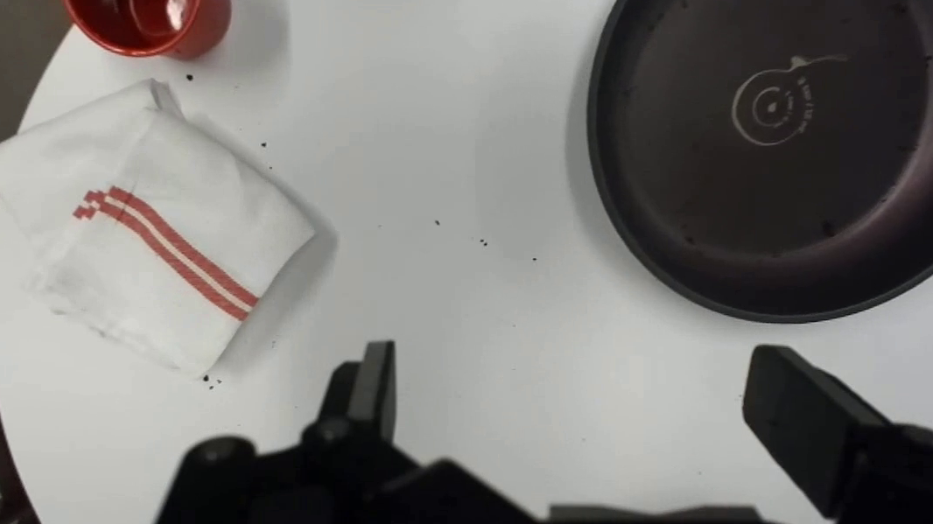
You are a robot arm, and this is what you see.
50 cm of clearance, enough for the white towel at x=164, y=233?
yes
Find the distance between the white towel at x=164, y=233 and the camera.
19.3 in
